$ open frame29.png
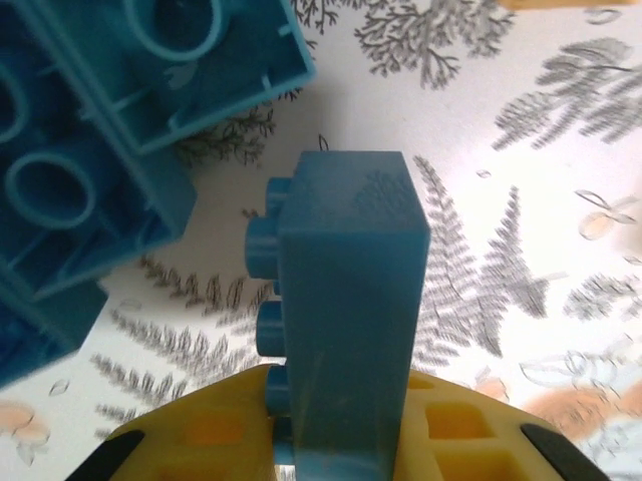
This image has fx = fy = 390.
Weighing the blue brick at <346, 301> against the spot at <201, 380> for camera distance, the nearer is the blue brick at <346, 301>.
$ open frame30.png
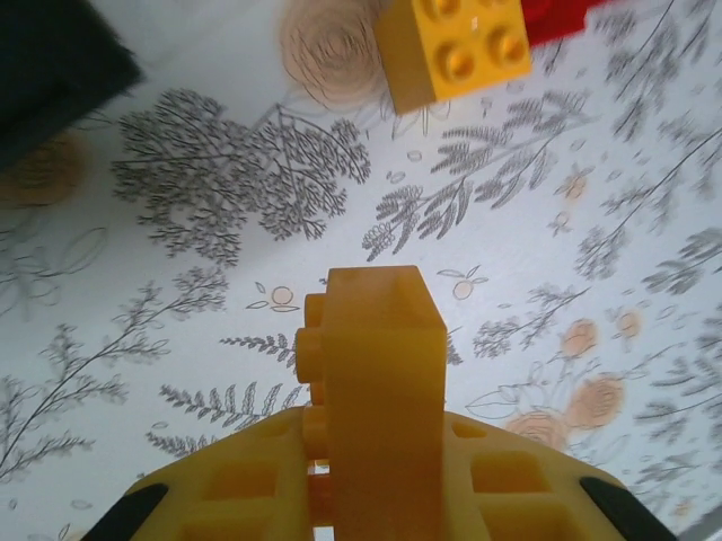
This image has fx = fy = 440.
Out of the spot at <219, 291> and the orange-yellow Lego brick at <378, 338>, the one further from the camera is the spot at <219, 291>.
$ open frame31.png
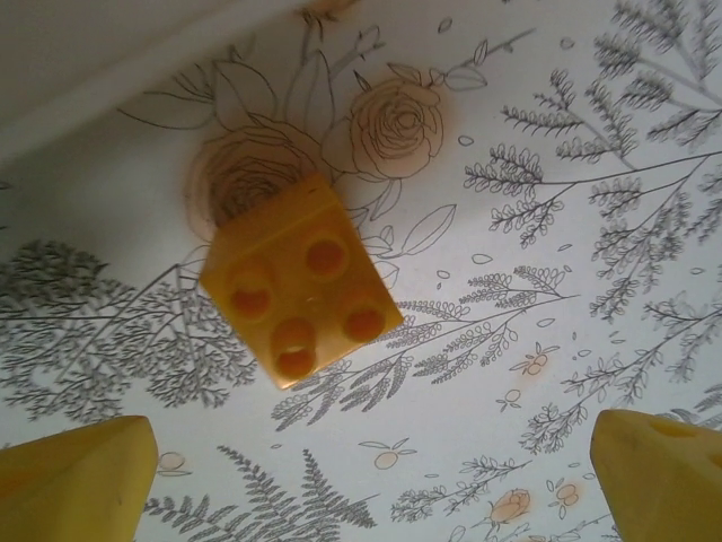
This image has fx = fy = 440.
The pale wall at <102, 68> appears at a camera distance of 100 mm.
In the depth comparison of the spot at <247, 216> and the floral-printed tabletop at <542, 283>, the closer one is the spot at <247, 216>.
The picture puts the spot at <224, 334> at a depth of 130 mm.
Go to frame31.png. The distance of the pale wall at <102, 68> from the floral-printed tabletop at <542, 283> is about 138 mm.
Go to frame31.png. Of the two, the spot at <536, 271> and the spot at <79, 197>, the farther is the spot at <536, 271>.
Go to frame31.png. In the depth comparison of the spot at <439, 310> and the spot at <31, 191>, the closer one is the spot at <31, 191>.
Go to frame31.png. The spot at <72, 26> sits 96 mm from the camera.
